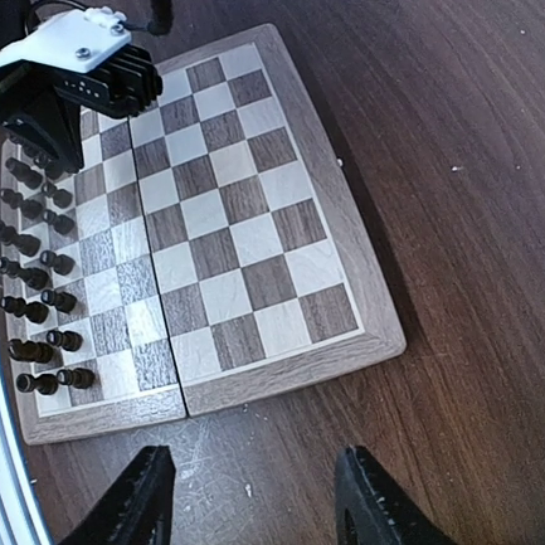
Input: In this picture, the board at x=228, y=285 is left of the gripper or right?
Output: Left
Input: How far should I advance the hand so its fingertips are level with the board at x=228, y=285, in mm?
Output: 179 mm
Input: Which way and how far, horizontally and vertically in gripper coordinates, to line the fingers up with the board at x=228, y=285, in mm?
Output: Left: 14 mm, down: 50 mm
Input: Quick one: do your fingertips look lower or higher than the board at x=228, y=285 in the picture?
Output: Lower
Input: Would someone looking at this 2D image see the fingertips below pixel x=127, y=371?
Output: Yes
